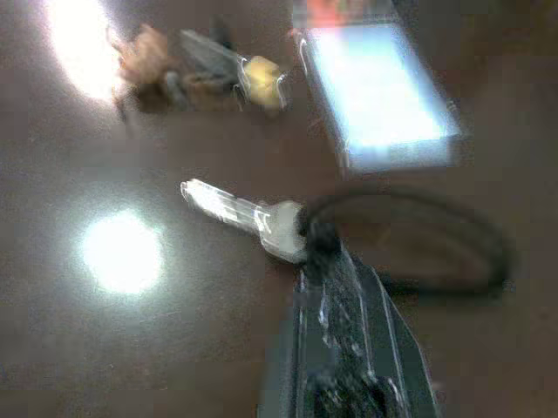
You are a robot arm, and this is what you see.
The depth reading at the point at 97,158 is 5in.
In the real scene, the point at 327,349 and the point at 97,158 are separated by 5in, point to point.
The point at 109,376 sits 4in from the camera.
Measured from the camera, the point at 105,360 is 4in away.
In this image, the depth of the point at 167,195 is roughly 5in.
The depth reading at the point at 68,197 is 5in.
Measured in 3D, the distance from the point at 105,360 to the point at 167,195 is 2in.
